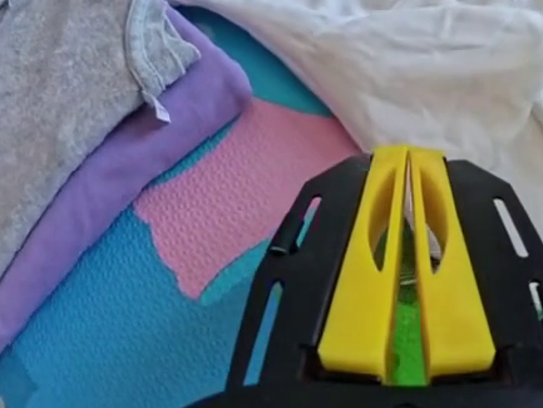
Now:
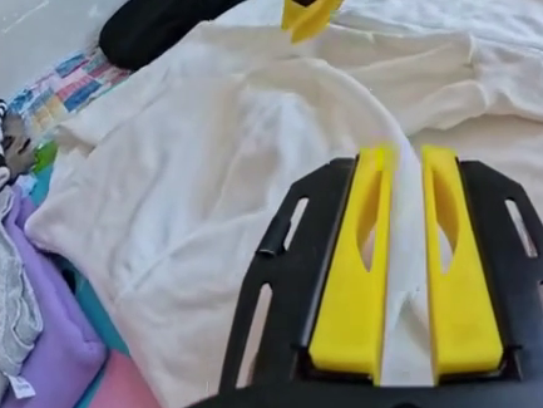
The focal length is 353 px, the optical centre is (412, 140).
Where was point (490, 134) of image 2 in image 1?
out of view
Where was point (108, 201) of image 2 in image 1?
out of view
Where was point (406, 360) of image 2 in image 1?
[519, 136]
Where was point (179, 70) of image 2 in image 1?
out of view
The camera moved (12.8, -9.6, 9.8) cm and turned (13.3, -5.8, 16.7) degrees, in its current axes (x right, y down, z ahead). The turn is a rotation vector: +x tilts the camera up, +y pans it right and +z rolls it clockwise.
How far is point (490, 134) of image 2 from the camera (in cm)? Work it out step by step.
Match in image 1: out of view, so can't triangulate
Depth ~ 27.9 cm
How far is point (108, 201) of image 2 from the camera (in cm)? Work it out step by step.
Match in image 1: out of view, so can't triangulate
Depth ~ 23.3 cm
